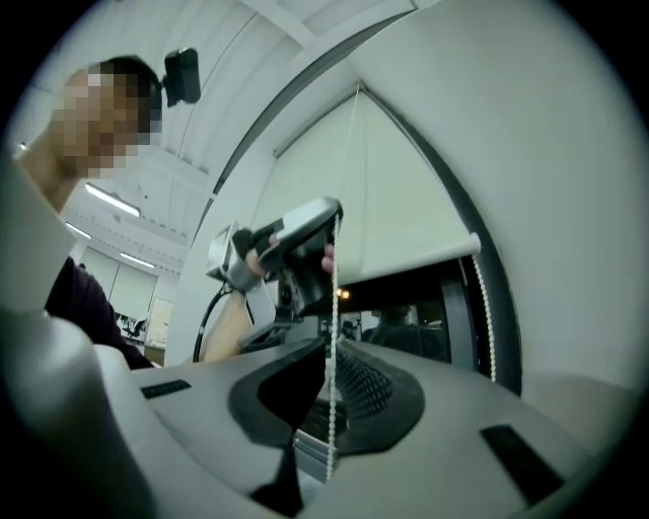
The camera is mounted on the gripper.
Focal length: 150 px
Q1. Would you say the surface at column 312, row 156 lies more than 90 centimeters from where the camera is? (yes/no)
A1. No

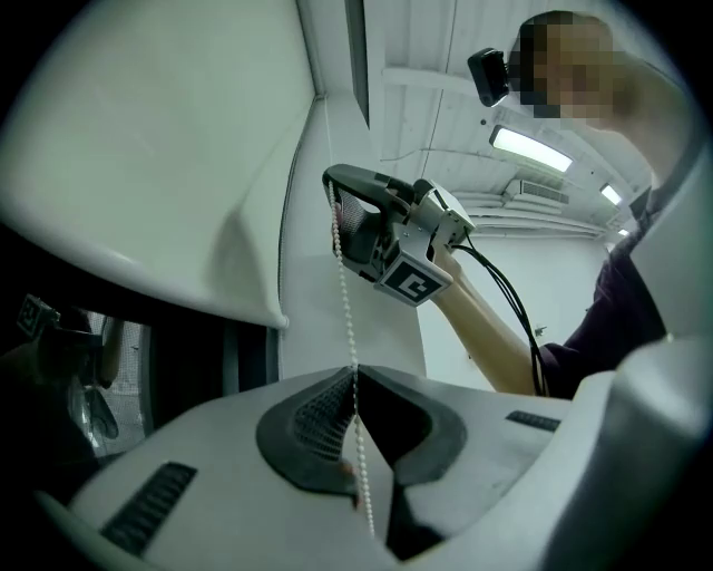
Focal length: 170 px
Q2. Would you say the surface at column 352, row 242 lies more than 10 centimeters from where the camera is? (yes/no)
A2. Yes

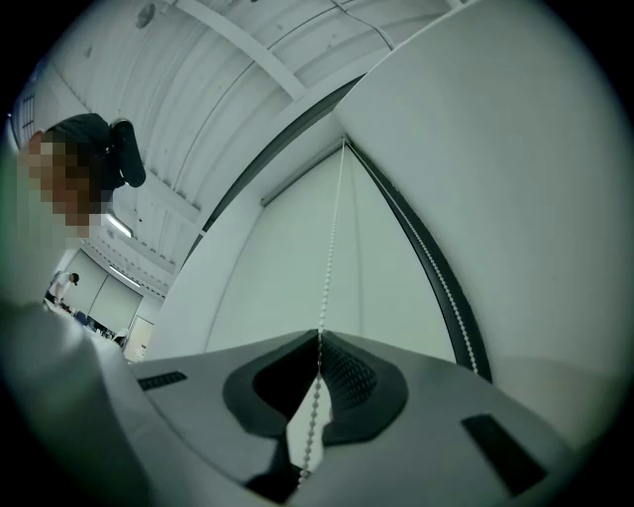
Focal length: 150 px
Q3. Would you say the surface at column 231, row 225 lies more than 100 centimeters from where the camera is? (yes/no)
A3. No

